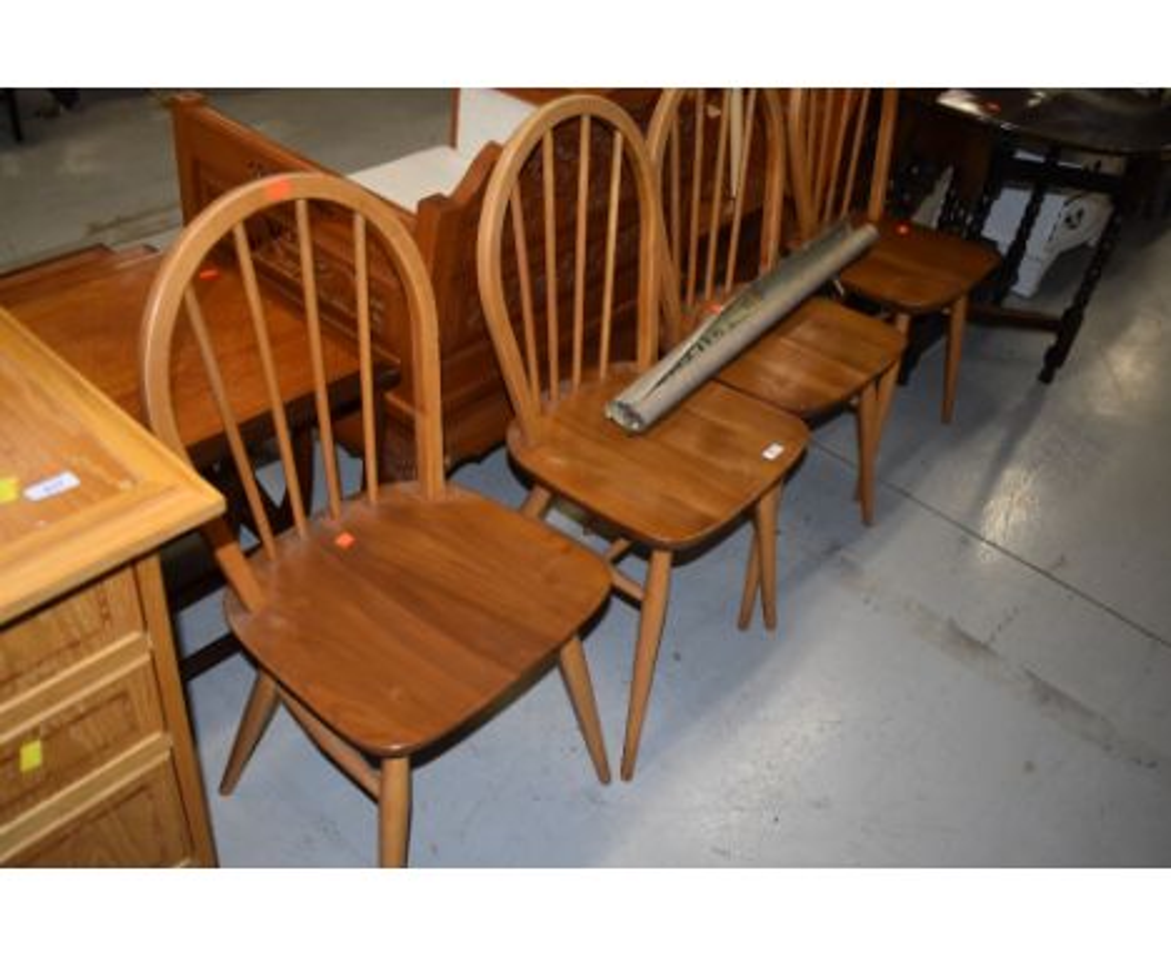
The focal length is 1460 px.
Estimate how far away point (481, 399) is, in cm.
226.0
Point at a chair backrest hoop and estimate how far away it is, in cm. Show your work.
Position in the image: (496, 228)
Edge pixels: (531, 436), (591, 96)
Apparent span = √((591 − 531)² + (436 − 96)²) = 345 px
True span ≈ 44.8 cm
Distance from the camera = focal length × true span / apparent span = 1460 × 44.8 / 345 = 189.6 cm
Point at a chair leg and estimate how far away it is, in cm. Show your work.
Position in the image: (646, 654)
Edge pixels: (626, 779), (664, 551)
Apparent span = √((664 − 626)² + (779 − 551)²) = 231 px
True span ≈ 31.3 cm
Distance from the camera = focal length × true span / apparent span = 1460 × 31.3 / 231 = 197.8 cm
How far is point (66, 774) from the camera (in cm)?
157.6
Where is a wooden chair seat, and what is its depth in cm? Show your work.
Position in the image: (414, 606)
Edge pixels: (248, 646), (609, 576)
Apparent span = √((609 − 248)² + (646 − 576)²) = 368 px
True span ≈ 44.1 cm
Distance from the camera = focal length × true span / apparent span = 1460 × 44.1 / 368 = 175.0 cm
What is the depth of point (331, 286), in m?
2.157
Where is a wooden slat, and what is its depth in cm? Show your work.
Position in the image: (319, 359)
Edge pixels: (299, 201), (336, 516)
Apparent span = √((336 − 299)² + (516 − 201)²) = 317 px
True span ≈ 39.3 cm
Distance from the camera = focal length × true span / apparent span = 1460 × 39.3 / 317 = 181.0 cm
